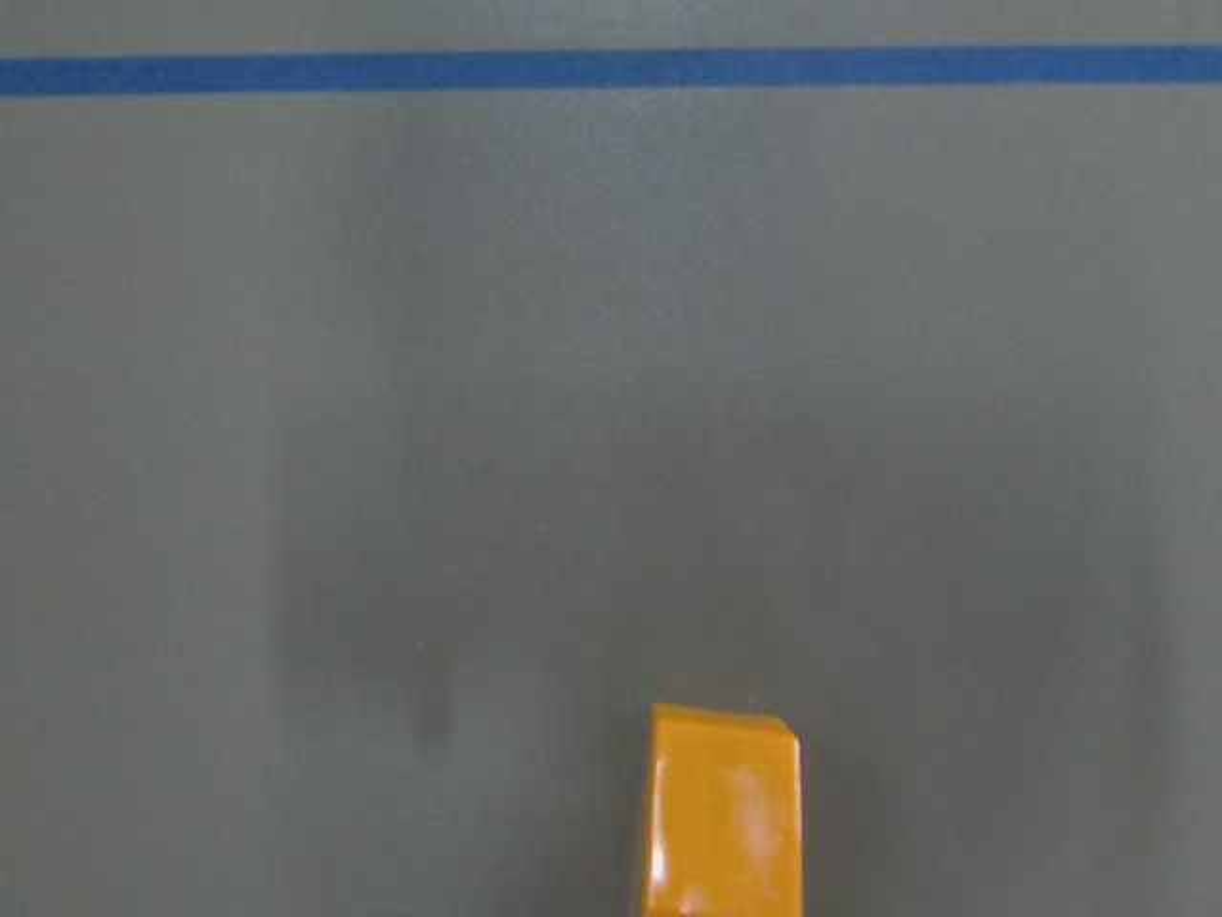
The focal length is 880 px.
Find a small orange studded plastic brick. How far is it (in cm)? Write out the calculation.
Position in the image: (722, 835)
Edges: (650, 810), (799, 810)
Size in the image = 799 - 650 = 149 px
True size ≈ 3.1 cm
Depth = focal length × true size / size in the image = 880 × 3.1 / 149 = 18.3 cm
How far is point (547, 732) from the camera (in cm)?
21.1
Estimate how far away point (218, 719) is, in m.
0.212
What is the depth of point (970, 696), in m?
0.211
